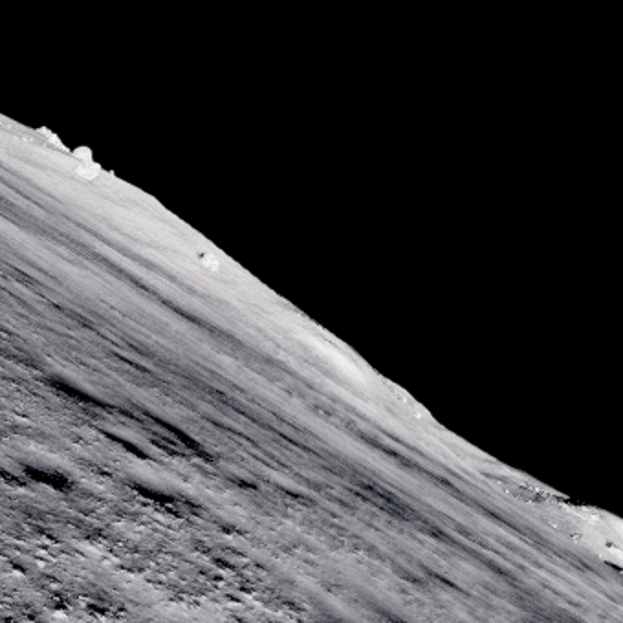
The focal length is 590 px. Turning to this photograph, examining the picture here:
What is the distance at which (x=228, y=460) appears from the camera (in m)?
8.46

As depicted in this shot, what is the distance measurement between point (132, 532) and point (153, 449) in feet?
7.86

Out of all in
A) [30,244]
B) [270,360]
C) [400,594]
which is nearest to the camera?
[400,594]

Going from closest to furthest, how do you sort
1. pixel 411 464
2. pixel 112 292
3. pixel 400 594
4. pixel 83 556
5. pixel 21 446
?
pixel 83 556 < pixel 21 446 < pixel 400 594 < pixel 112 292 < pixel 411 464

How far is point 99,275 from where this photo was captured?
24163 mm

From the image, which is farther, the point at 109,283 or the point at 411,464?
the point at 411,464

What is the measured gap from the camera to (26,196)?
4627 cm

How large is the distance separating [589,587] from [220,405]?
88.6 feet

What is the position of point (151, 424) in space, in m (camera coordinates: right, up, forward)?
(-2.19, -1.55, 7.64)

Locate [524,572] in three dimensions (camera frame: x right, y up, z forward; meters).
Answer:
(6.66, -8.40, 19.18)

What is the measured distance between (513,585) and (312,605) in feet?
38.2

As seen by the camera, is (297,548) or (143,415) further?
(143,415)

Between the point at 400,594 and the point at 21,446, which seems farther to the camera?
the point at 400,594

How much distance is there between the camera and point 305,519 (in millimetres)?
8122

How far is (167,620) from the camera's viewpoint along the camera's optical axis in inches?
136

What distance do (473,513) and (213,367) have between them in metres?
17.0

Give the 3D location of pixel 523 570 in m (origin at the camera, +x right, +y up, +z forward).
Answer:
(6.66, -8.41, 19.34)

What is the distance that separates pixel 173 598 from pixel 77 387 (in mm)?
4010

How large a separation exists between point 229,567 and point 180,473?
5.92 ft

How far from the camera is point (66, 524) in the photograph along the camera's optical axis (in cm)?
372

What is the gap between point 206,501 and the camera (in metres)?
6.13

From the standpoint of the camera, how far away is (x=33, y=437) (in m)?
4.76

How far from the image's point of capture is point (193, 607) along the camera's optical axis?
3.81m
